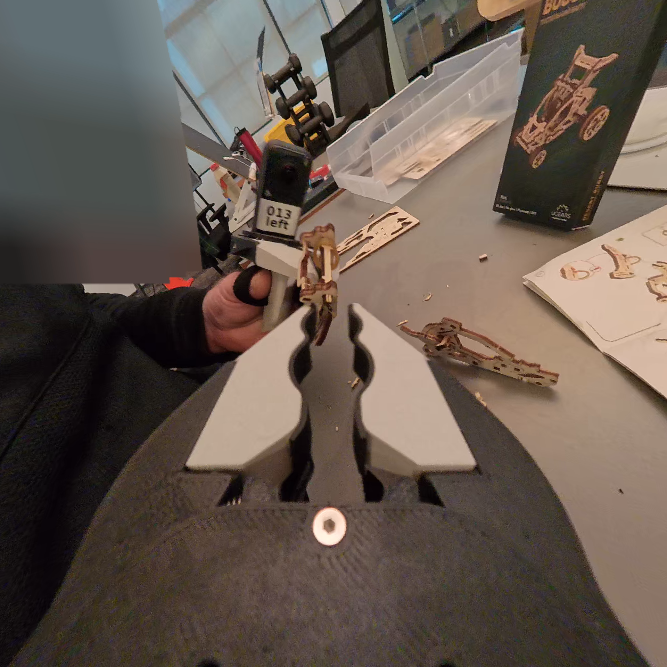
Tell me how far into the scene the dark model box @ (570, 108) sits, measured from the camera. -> 22.5 centimeters.
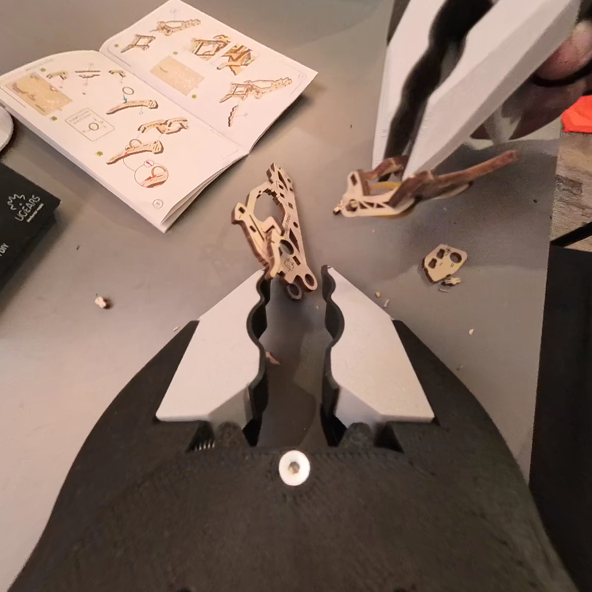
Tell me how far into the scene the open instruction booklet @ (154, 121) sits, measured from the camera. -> 18.1 centimeters.
